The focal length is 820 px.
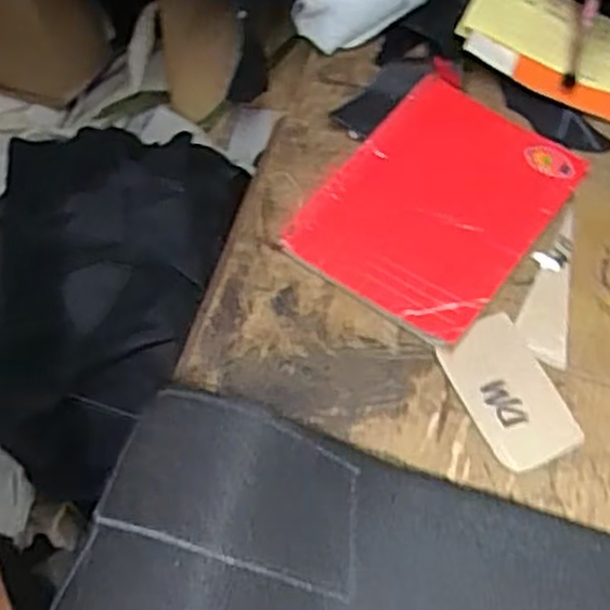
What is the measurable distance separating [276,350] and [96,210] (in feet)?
1.037

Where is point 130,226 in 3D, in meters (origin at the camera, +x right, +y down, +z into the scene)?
(-0.161, -0.073, 0.764)

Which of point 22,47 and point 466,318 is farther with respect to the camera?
point 22,47

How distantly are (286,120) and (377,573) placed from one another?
0.347 metres

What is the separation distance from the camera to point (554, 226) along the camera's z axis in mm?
571

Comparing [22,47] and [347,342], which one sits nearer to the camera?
[347,342]

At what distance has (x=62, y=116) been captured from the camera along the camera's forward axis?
1.171 metres

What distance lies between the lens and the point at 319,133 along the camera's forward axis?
0.632m

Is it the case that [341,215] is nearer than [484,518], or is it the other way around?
[484,518]

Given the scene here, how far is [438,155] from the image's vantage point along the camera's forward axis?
604mm

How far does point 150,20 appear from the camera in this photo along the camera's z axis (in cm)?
117.3

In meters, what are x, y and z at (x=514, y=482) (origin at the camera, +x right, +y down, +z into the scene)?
(0.123, 0.104, 0.483)

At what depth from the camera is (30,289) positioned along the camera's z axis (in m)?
0.752

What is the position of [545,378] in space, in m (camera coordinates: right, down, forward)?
(0.153, 0.047, 0.517)

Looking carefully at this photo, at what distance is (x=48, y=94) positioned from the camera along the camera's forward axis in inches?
45.66

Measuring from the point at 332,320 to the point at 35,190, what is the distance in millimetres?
388

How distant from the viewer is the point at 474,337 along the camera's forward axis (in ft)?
1.740

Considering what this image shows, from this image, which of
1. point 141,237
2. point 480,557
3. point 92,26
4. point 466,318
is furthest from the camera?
point 92,26

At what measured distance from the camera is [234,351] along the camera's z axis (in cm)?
53.9

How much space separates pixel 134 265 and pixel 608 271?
415 millimetres

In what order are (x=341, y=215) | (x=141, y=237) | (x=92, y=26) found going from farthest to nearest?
1. (x=92, y=26)
2. (x=141, y=237)
3. (x=341, y=215)

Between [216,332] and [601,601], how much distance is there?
28.0 cm

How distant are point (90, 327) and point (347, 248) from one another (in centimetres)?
29.5
